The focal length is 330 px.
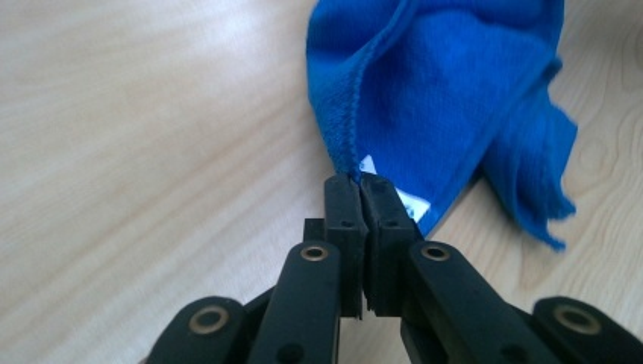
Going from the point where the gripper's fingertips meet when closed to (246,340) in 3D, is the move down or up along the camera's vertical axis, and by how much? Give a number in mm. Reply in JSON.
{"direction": "down", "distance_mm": 21}

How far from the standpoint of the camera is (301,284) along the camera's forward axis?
6.3 centimetres

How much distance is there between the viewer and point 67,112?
0.15 metres

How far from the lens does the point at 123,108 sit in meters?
0.16

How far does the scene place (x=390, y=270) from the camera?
0.08 meters

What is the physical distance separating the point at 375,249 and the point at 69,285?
113 mm

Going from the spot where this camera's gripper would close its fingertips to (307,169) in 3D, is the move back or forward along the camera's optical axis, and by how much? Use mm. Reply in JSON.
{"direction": "forward", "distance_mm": 37}

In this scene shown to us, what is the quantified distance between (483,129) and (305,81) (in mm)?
92

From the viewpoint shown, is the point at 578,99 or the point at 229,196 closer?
the point at 229,196

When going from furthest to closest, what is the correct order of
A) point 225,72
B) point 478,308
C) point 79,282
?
point 225,72 > point 79,282 > point 478,308

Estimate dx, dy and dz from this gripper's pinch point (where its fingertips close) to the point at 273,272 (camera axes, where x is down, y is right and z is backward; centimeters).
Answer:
(2.7, -2.8, -1.3)

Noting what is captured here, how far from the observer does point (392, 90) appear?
0.491 ft

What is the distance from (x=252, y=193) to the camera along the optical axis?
142 mm

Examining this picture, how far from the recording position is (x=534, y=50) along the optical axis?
150 mm

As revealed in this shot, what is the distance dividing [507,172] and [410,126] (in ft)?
0.15

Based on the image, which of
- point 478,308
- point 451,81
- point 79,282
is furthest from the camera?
point 451,81

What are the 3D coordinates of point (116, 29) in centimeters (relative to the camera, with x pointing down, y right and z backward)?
(-8.7, -11.7, -18.5)

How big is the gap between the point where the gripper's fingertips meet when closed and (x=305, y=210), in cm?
3.2

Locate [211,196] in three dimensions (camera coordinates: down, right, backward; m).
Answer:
(0.006, -0.047, -0.139)

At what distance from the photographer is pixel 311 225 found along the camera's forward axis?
9.1 cm

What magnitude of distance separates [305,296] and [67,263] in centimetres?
11.1

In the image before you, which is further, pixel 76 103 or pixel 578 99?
pixel 578 99

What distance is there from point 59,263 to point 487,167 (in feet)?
0.58

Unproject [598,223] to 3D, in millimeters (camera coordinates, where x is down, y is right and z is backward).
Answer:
(19, 125, -148)

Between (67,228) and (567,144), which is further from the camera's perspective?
(567,144)

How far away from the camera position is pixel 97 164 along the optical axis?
0.14 meters
